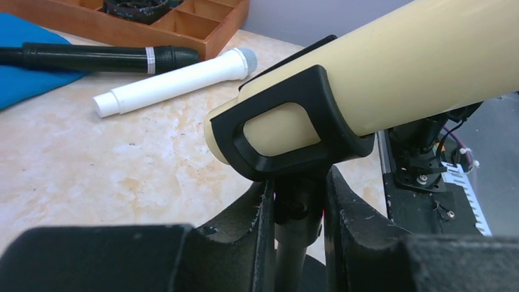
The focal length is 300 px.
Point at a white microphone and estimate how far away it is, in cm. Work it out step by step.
Pixel: (232, 66)
Opposite edges: (95, 105), (256, 58)
Size in pixels = sqrt((256 - 95)**2 + (105 - 58)**2) = 168 px
Physical size ~ 22.6 cm
Depth = focal length * physical size / size in pixels = 300 * 22.6 / 168 = 40.4 cm
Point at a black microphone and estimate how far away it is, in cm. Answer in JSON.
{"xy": [40, 56], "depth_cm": 35.6}
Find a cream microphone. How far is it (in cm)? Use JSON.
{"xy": [492, 37], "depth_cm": 6.9}
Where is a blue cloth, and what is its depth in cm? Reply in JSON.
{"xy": [25, 84], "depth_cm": 34.7}
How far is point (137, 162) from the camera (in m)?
0.322
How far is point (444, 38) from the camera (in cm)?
7.3
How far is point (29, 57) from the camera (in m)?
0.353
